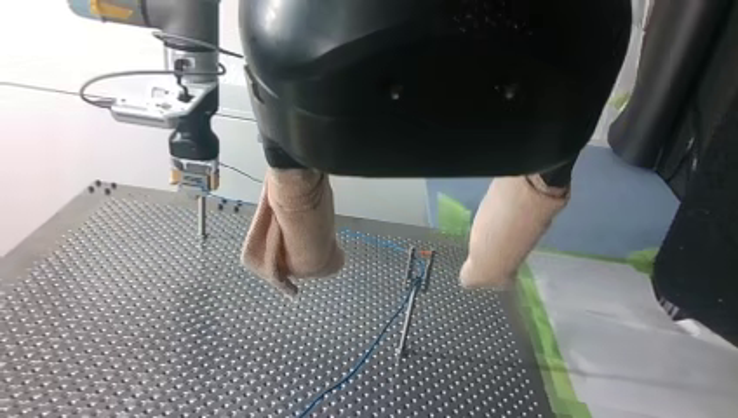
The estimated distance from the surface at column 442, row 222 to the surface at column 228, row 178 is 0.639m.
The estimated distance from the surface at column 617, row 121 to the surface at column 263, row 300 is 1.259m.
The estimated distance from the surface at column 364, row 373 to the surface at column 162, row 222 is 0.483m.
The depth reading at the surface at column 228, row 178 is 1.444m.
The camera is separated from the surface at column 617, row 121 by 1.578m.
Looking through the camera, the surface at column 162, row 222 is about 0.939m away.
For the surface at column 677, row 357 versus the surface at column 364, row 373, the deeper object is the surface at column 677, row 357.
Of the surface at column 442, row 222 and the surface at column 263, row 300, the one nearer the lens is the surface at column 263, row 300.
